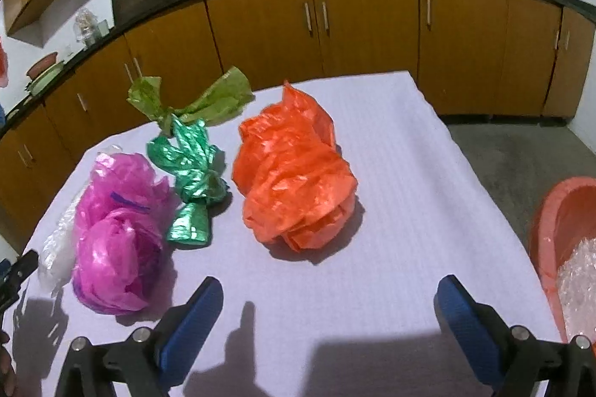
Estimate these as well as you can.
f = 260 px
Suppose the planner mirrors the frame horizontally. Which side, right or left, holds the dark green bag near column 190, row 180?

Right

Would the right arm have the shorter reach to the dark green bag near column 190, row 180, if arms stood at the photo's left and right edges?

No

